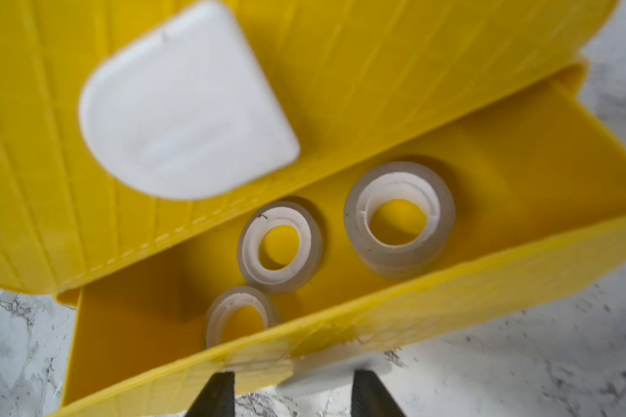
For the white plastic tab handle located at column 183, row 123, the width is 36 mm.
